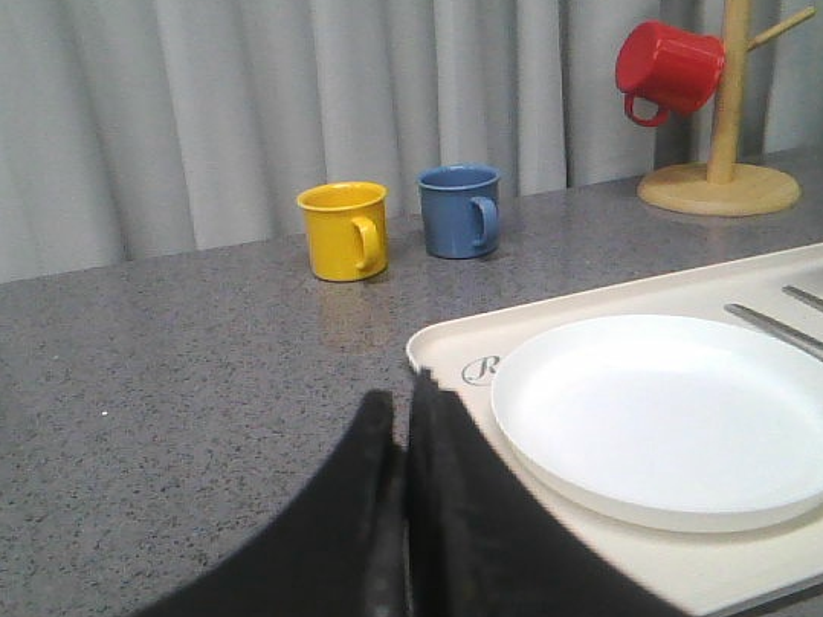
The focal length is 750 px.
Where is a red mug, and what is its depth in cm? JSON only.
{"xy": [669, 66], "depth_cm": 66.9}
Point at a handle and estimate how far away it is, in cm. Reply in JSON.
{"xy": [660, 116], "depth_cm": 71.8}
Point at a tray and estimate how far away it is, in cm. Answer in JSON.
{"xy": [716, 575], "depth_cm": 30.8}
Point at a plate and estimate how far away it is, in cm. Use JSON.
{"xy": [666, 422], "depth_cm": 40.4}
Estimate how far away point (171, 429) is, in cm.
44.4
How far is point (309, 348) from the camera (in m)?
0.53
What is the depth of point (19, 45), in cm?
63.8
